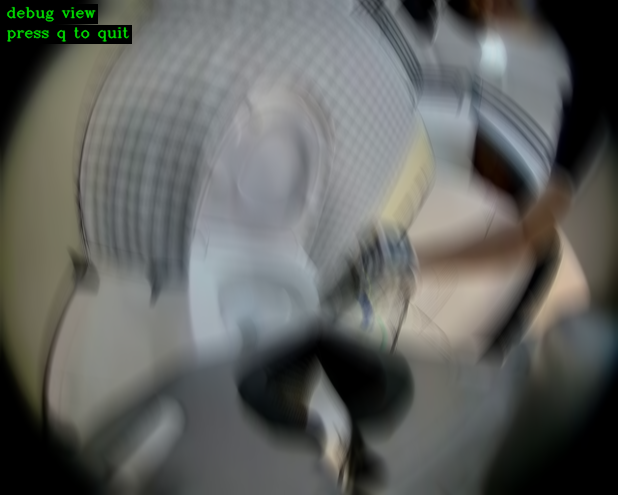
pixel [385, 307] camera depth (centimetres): 126.9
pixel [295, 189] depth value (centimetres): 48.4
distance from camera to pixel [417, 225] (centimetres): 154.3
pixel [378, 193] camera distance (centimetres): 109.4
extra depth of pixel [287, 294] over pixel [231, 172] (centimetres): 16.6
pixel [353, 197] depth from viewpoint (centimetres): 97.5
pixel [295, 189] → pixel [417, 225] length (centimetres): 172.5
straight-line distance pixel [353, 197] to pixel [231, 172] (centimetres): 85.0
